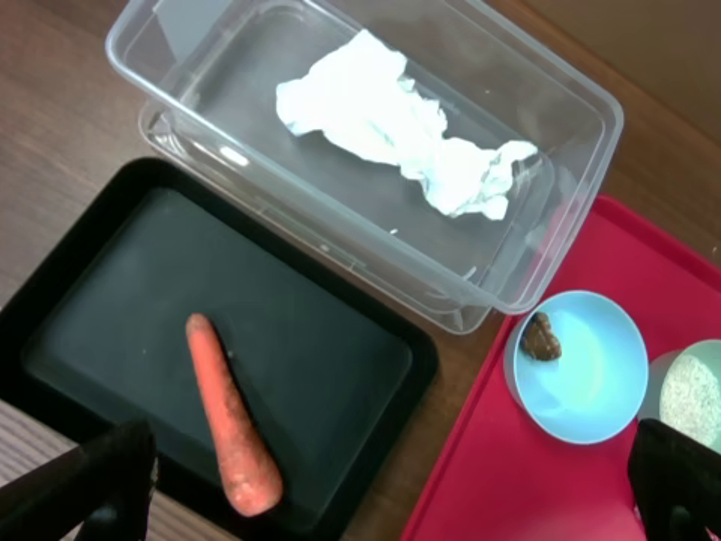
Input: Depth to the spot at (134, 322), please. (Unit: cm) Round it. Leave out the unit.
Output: 38
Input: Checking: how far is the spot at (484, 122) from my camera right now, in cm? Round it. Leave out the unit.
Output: 44
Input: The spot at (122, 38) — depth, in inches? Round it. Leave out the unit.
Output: 12
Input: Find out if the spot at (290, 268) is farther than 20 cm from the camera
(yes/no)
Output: yes
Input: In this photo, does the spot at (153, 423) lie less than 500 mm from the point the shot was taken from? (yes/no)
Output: yes
